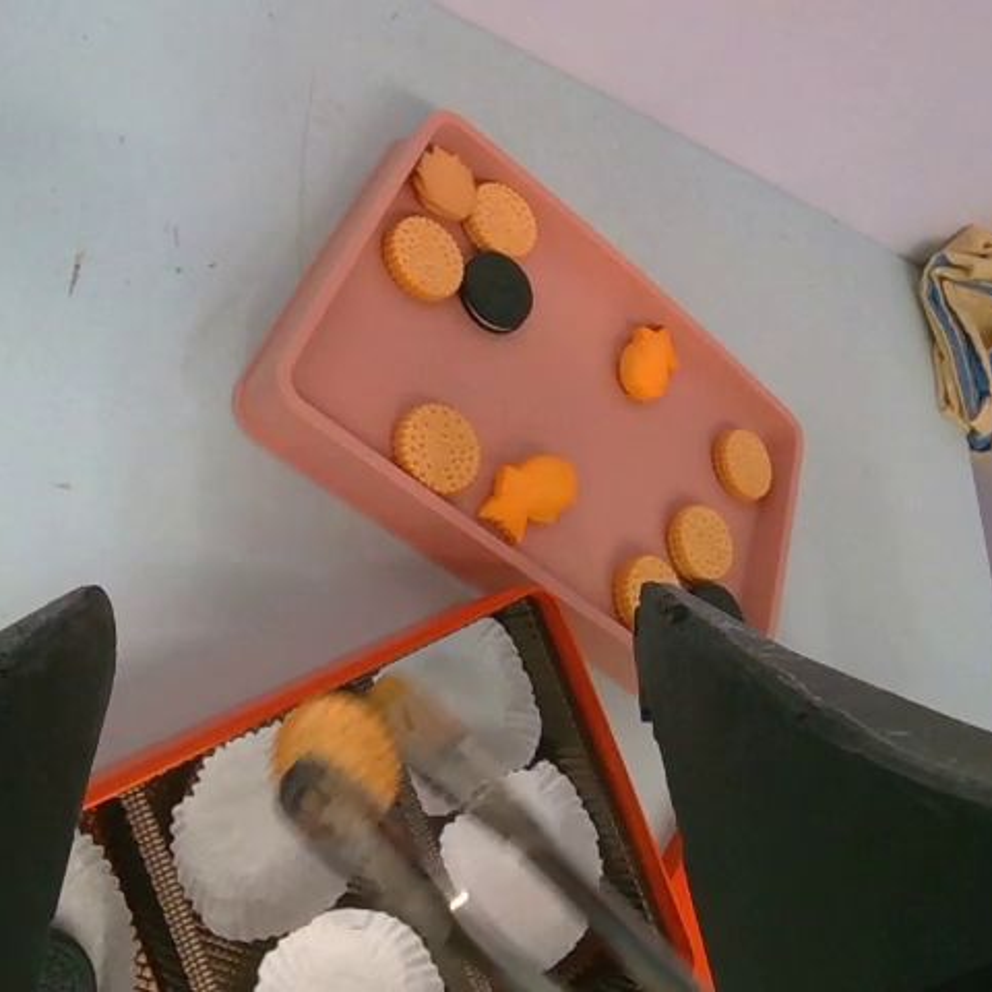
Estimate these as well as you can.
[request] If the picture were flipped upside down, would the white paper cup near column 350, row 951 be above the cookie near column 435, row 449? Answer in JSON.
[reply] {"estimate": "yes"}
[request] Cropping in from just one edge, from which edge, top or bottom, would the cookie survive longer than the white paper cup? Answer in JSON.
[reply] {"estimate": "bottom"}
